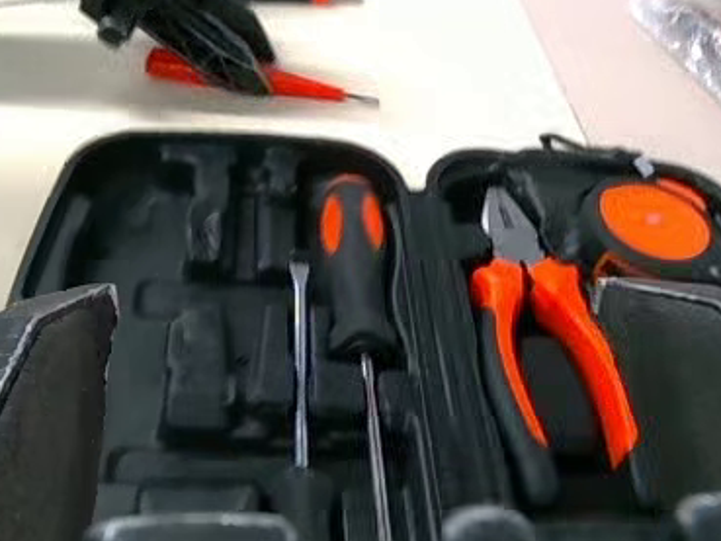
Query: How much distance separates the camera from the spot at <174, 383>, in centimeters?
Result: approx. 24.3 cm
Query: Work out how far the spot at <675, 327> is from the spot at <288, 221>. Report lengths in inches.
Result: approx. 9.1 in
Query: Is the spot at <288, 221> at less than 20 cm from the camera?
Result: no
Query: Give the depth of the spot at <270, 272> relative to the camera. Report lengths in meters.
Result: approx. 0.288 m
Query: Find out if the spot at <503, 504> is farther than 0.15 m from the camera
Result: yes
